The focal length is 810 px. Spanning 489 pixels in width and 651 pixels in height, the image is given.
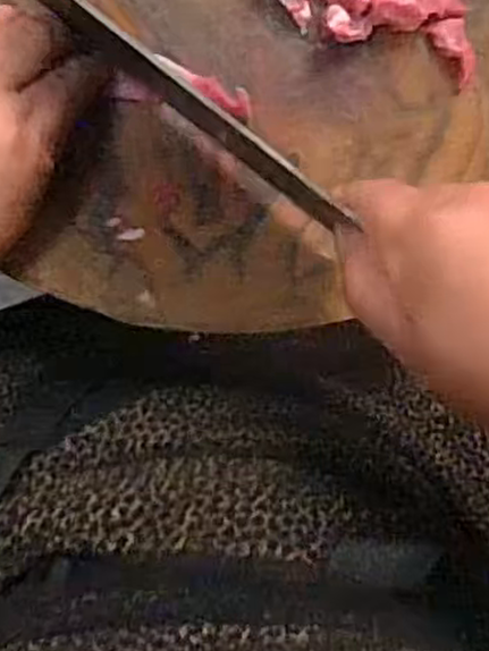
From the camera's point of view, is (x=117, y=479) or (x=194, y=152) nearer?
(x=117, y=479)

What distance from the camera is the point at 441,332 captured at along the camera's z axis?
0.882 ft

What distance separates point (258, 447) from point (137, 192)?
0.131 m

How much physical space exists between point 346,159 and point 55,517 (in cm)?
21.0

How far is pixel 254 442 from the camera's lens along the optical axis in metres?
0.362

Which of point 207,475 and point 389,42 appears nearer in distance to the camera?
point 207,475

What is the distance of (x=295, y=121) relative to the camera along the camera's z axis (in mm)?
390

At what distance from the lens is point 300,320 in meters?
0.397

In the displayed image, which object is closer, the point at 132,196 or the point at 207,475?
the point at 207,475

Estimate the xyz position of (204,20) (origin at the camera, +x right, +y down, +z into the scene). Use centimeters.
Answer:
(-1.9, -14.7, 37.6)

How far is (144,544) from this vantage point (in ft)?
0.999

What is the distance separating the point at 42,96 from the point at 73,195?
0.226 feet

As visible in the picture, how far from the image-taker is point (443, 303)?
266 millimetres

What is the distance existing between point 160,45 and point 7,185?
112 mm

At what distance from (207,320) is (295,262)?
0.168ft

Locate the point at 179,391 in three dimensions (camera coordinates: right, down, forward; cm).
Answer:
(-3.0, 3.0, 39.0)

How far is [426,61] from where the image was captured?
391 mm

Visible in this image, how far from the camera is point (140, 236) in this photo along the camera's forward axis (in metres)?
0.385

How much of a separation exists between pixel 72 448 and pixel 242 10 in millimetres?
218

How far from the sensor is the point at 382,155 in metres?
0.398

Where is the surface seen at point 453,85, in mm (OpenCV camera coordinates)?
(105, -120, 392)
